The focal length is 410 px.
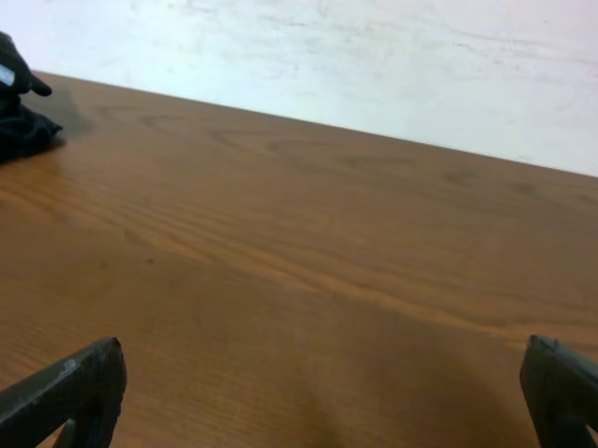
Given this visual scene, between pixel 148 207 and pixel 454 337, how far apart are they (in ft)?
1.04

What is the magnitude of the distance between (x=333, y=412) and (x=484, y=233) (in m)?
0.26

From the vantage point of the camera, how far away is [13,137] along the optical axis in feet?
1.55

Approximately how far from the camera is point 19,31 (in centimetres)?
73.2

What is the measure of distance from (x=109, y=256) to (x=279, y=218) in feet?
0.53

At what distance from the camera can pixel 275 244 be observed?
38.4cm

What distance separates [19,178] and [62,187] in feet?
0.18

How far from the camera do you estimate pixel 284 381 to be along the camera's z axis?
10.59 inches

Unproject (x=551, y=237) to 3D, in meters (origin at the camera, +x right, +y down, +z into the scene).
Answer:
(0.266, 0.014, 0.410)

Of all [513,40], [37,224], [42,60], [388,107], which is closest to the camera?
[37,224]

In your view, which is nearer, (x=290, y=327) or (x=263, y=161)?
(x=290, y=327)

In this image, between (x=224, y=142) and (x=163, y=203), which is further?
(x=224, y=142)

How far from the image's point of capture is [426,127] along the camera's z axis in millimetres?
569

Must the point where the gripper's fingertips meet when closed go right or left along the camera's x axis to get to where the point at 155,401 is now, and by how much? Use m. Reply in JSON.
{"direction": "left", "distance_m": 0.094}

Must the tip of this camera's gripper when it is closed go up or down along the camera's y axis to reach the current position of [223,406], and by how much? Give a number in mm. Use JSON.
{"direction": "down", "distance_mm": 79}

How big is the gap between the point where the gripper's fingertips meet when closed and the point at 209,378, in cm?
19.8

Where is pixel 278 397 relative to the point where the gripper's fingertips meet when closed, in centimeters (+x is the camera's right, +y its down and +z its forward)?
(-1.8, 7.7, 16.5)

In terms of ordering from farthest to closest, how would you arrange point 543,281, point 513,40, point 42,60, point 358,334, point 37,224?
point 42,60 → point 513,40 → point 37,224 → point 543,281 → point 358,334

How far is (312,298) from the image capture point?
1.084 ft

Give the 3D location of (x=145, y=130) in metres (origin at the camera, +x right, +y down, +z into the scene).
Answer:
(-0.215, -0.132, 0.578)

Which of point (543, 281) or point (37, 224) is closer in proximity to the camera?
point (543, 281)

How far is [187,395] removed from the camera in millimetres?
259

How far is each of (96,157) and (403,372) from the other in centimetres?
43.6

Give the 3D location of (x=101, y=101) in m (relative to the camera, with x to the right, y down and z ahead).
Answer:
(-0.314, -0.196, 0.658)

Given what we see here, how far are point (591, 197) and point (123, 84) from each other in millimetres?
735

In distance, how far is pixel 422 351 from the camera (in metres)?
0.29

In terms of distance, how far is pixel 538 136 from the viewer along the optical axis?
0.52 m
